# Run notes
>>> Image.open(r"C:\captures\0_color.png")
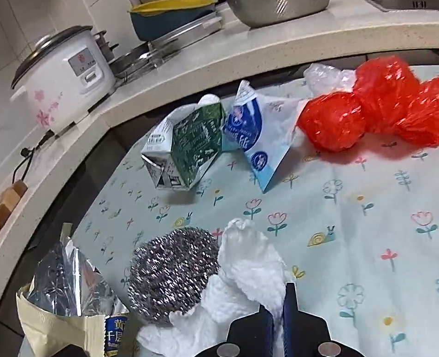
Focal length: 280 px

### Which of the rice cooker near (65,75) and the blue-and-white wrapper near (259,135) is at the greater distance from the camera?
The rice cooker.

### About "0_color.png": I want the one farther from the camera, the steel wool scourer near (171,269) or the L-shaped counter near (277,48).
The L-shaped counter.

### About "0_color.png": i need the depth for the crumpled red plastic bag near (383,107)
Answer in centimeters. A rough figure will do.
Approx. 19cm.

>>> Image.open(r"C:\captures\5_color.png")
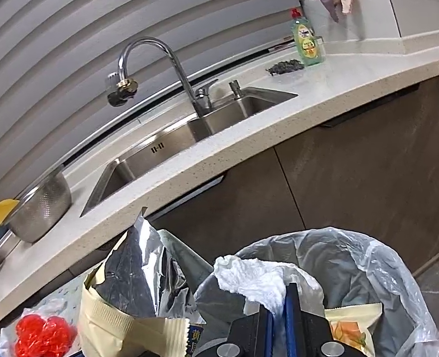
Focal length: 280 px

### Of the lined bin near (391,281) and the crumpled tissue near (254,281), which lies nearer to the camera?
The crumpled tissue.

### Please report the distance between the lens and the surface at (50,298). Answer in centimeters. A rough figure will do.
Approx. 52cm.

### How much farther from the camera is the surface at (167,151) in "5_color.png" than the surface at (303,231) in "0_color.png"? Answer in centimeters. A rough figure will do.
79cm.

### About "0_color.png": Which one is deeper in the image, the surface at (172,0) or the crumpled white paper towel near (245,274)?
The surface at (172,0).

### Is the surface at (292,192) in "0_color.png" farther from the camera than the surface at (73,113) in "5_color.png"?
No.

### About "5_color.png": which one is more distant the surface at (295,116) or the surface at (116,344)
The surface at (295,116).

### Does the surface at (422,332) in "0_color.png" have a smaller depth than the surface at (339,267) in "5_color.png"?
Yes.

